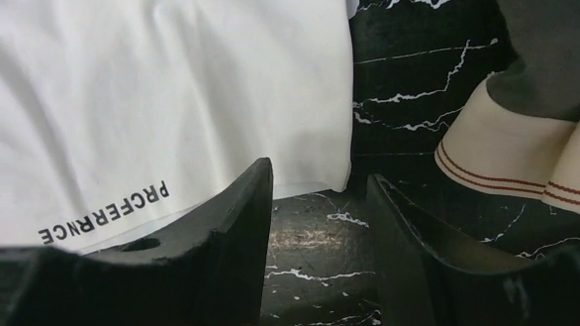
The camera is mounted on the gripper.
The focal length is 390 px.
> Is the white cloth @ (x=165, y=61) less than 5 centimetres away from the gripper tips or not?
nope
